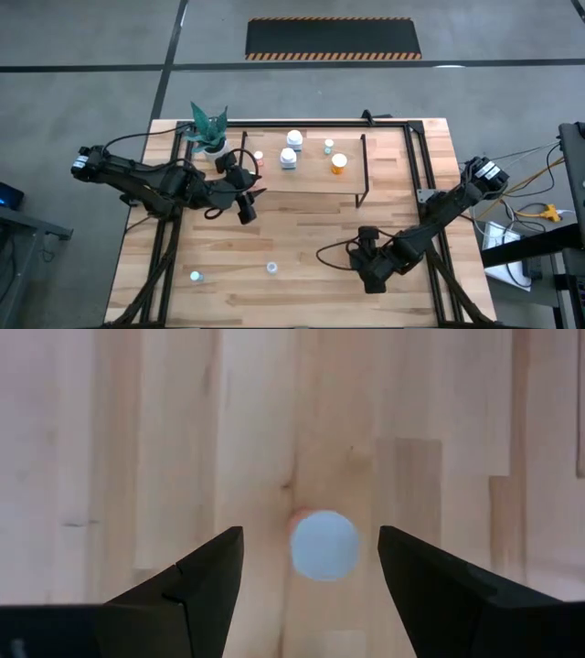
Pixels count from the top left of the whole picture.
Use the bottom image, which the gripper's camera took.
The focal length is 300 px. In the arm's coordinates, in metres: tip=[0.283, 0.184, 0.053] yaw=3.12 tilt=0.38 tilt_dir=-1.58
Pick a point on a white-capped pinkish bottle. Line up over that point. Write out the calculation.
White-capped pinkish bottle: at (322, 545)
Where the gripper would land: (319, 542)
Gap right in the picture ≈ 0.001 m
Gap up in the picture ≈ -0.001 m
Picture right, in the arm's axes = (cos(yaw), sin(yaw)) = (cos(3.12), sin(3.12)) = (-1.000, 0.022)
Picture up, in the arm's axes = (-sin(yaw), cos(yaw)) = (-0.022, -1.000)
Move = gap right * picture right + gap up * picture up = 0.001 * (-1.000, 0.022) + (-0.001) * (-0.022, -1.000) = (-0.001, 0.001) m
Goal = tip + move = (0.283, 0.184) + (-0.001, 0.001) = (0.282, 0.185) m
Distance to move = sqrt((-0.001)^2 + 0.001^2) = 0.001 m
Lined up before the move (within 0.02 m)? 0.001 < 0.02, so yes
